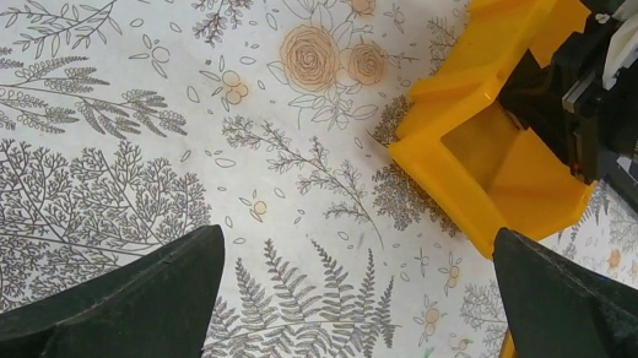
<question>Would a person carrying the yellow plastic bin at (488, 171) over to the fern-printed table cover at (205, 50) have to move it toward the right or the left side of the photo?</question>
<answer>left</answer>
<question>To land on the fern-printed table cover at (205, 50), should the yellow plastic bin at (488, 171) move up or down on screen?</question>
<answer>up</answer>
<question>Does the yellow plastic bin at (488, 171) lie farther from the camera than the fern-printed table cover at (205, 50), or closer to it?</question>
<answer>farther</answer>
